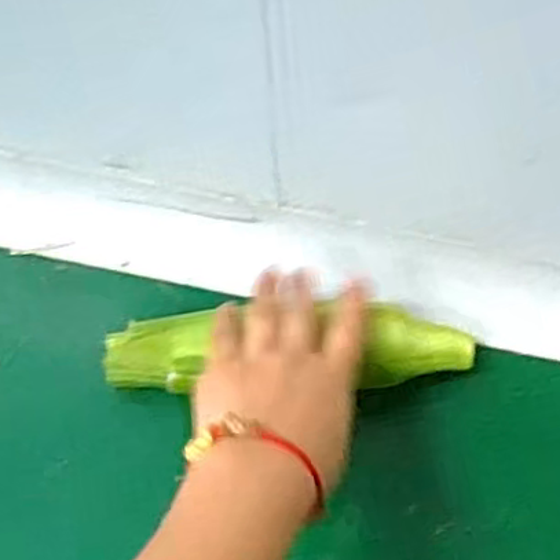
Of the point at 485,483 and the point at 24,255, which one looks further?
the point at 24,255

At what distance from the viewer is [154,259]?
588 mm

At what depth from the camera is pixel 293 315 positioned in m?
0.475

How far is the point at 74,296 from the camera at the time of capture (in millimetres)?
576

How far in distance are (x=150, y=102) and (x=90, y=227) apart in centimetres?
10.2

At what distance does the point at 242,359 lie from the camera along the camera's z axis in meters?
0.442

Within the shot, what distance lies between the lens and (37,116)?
63.3 centimetres

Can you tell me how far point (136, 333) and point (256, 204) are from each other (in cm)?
11.4

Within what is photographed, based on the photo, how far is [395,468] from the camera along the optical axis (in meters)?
0.499

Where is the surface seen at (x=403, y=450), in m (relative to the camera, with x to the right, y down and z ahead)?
(0.076, 0.104, 0.502)

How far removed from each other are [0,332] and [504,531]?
0.350 m

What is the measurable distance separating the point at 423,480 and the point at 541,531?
83 mm

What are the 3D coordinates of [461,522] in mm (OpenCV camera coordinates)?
(110, 147, 490)

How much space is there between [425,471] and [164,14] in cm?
38.3

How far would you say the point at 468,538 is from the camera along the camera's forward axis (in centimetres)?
48.7

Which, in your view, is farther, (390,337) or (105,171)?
(105,171)

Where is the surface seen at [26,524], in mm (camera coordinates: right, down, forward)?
(-156, 152, 525)

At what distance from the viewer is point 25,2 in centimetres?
64.2

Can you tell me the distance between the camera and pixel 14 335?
56.9cm

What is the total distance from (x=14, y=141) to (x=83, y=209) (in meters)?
0.074

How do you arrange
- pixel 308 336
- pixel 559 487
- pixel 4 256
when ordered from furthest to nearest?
pixel 4 256 → pixel 559 487 → pixel 308 336

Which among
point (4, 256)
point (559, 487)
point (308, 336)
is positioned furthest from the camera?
point (4, 256)

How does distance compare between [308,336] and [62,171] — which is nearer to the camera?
[308,336]
